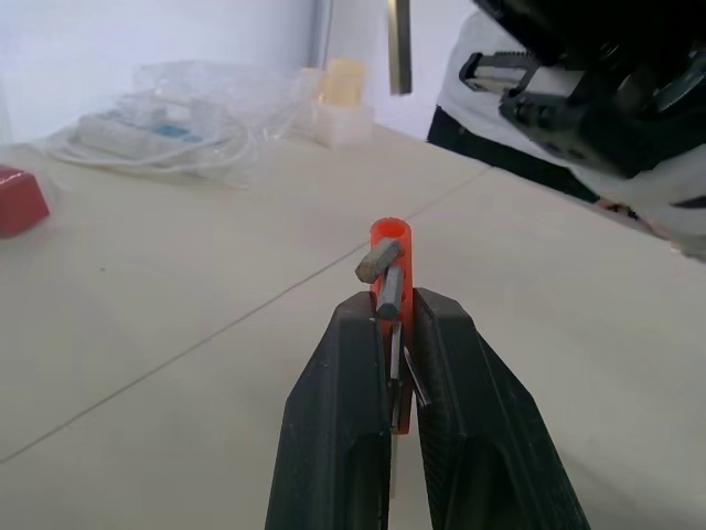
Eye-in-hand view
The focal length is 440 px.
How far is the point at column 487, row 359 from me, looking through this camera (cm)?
6.9 centimetres

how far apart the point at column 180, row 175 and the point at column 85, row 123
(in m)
0.160 metres

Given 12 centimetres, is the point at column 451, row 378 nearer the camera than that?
yes

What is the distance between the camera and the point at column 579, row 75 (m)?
0.109 metres

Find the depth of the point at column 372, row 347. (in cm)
7.0 centimetres

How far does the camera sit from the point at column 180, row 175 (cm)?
47.7 centimetres

